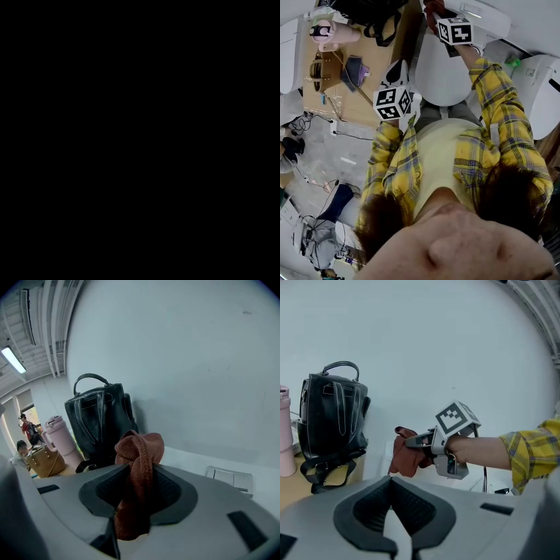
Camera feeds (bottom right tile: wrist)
Q: Find the distance between the black handbag at pixel 334,419 and the camera. [cm]
A: 22.1
Q: In this picture, how far from the camera is pixel 425,410? [cm]
A: 54.8
Q: camera to pixel 348,430 distance pls
[cm]
A: 26.1
Q: Tell me how far into the scene pixel 307,491 sits, measured from the camera. [cm]
A: 11.1
